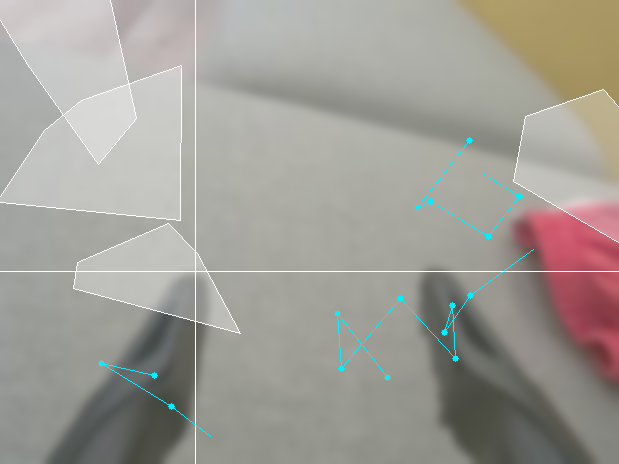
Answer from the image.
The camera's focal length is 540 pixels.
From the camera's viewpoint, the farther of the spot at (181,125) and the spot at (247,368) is the spot at (181,125).
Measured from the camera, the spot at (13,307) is 0.211 m away.
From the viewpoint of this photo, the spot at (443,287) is 0.098 m away.
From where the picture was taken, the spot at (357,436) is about 0.206 m away.
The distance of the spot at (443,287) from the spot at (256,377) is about 0.134 m.
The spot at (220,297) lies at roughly 0.241 m from the camera.
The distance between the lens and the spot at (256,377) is 0.214 m.
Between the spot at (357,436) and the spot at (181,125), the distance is 0.245 m.
